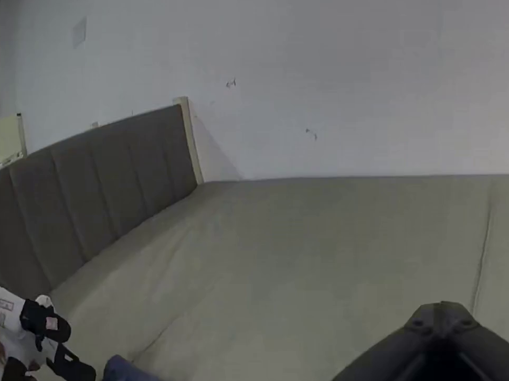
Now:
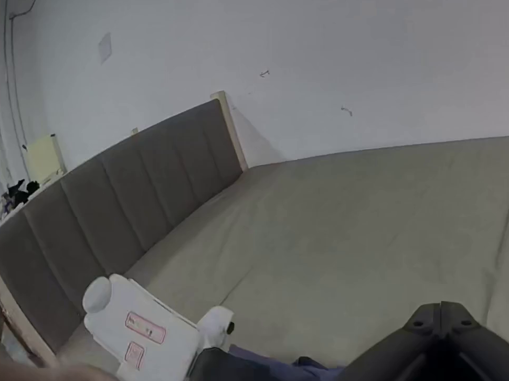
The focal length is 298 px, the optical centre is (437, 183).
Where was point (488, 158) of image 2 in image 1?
[458, 197]
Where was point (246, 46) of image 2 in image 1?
[216, 51]
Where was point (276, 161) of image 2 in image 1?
[234, 178]
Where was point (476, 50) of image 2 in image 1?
[454, 82]
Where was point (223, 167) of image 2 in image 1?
[177, 178]
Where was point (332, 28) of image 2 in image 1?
[307, 43]
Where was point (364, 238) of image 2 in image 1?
[319, 278]
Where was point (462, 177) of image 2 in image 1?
[430, 216]
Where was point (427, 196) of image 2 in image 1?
[391, 236]
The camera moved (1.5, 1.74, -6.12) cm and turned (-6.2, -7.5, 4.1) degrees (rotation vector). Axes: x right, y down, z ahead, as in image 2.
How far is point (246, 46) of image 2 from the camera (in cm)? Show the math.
In image 1: (216, 51)
Lens distortion: too large to triangulate
Depth by eye: about 100.0 cm
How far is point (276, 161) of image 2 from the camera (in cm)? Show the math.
In image 1: (234, 178)
Lens distortion: too large to triangulate
Depth by eye: about 122.7 cm
